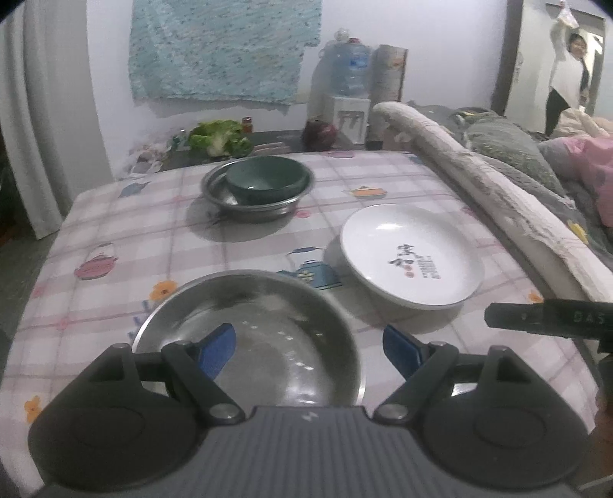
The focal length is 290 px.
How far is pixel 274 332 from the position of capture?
26.6 cm

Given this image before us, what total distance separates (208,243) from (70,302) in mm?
212

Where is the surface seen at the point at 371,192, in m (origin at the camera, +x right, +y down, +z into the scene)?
(0.109, -0.120, 0.481)

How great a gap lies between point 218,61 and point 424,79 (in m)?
1.569

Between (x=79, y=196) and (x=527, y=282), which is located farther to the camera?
(x=79, y=196)

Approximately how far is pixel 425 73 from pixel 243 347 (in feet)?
7.891

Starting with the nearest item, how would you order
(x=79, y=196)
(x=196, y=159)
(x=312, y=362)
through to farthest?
(x=312, y=362)
(x=79, y=196)
(x=196, y=159)

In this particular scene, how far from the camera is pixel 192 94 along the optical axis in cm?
164.4

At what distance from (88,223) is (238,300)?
359 mm

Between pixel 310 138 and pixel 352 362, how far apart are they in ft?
2.079

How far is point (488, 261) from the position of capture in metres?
0.362

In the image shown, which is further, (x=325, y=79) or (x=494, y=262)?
(x=325, y=79)

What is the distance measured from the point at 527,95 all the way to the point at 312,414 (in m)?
3.016

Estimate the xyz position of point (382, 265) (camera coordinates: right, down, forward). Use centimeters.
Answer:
(9.0, 0.4, 34.4)

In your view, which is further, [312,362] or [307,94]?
[307,94]

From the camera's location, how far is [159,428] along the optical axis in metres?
0.049

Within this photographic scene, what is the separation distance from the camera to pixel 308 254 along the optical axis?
0.356 meters

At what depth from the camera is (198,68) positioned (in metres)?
1.541

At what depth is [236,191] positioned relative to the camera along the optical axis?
0.366 m

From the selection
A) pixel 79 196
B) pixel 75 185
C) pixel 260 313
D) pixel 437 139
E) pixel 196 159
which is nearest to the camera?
pixel 260 313

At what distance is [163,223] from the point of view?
0.395 m

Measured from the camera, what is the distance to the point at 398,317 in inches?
11.38

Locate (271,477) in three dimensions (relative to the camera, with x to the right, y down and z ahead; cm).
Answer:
(-0.7, 3.9, 4.1)
